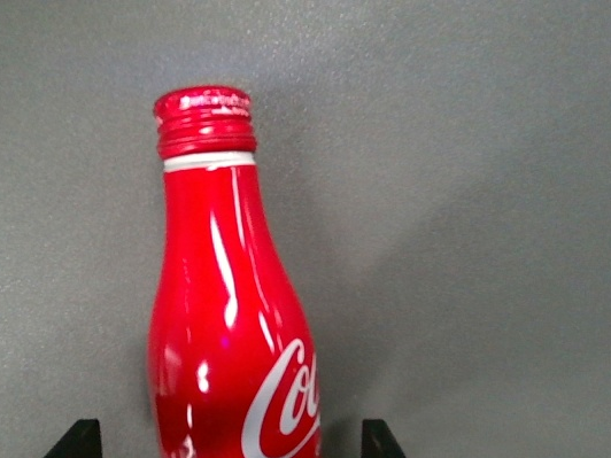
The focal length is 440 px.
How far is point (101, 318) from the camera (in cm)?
16.0
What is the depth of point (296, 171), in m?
0.154
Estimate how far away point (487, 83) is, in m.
0.150
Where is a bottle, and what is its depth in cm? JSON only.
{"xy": [230, 347], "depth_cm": 11.4}
